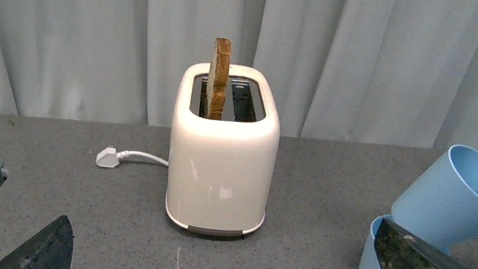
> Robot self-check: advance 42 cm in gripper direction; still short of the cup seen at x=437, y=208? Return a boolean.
false
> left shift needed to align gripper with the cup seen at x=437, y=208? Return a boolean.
false
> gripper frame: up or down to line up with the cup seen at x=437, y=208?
down
